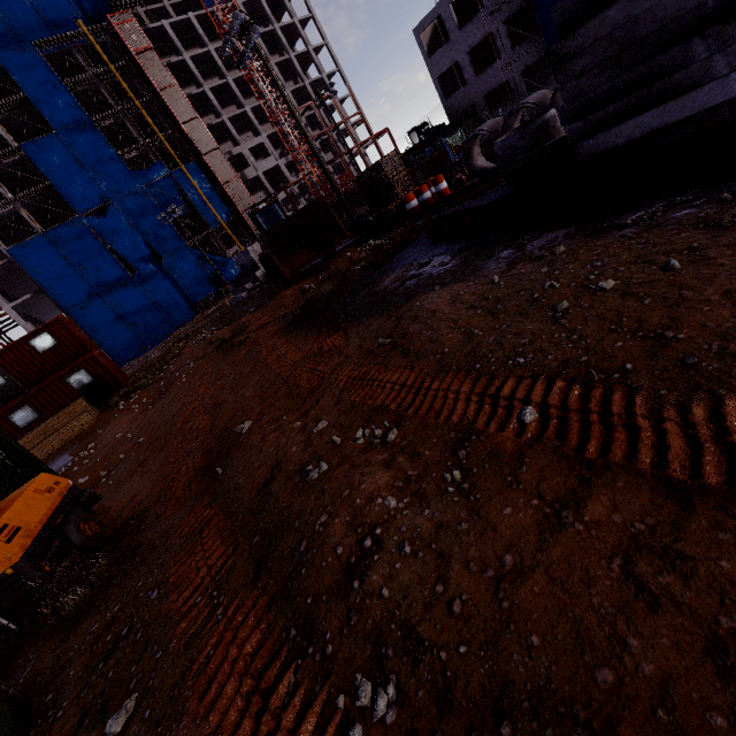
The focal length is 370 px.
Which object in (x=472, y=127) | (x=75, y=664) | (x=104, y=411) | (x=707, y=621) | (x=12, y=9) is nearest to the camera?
(x=707, y=621)

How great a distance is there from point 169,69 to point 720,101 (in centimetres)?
6608

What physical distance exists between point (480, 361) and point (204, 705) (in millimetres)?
3601

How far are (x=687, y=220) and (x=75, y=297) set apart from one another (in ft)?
177

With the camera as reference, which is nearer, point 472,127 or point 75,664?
point 75,664

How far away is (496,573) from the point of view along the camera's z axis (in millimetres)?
2156

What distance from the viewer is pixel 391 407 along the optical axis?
4125mm

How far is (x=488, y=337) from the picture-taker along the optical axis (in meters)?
4.34

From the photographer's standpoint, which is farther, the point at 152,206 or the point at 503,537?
the point at 152,206

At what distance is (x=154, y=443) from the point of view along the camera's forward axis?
900 cm

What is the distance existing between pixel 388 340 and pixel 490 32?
136 feet

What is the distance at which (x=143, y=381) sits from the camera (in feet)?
60.1

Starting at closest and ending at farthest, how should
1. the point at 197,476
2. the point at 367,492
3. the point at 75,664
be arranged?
1. the point at 367,492
2. the point at 75,664
3. the point at 197,476

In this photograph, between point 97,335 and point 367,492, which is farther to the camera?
point 97,335

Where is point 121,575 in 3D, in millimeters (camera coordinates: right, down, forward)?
(-2865, 2410, 4273)

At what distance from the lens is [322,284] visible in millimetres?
13695

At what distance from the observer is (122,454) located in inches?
377

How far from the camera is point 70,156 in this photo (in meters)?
41.7

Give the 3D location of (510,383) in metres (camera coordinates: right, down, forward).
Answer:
(1.31, 0.14, 3.40)

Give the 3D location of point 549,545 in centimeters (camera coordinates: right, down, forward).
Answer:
(106, 104, 214)

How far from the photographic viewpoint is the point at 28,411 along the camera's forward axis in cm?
1852

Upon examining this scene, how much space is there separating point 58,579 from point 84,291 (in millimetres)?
49411

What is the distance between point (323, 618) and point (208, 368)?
37.9 ft
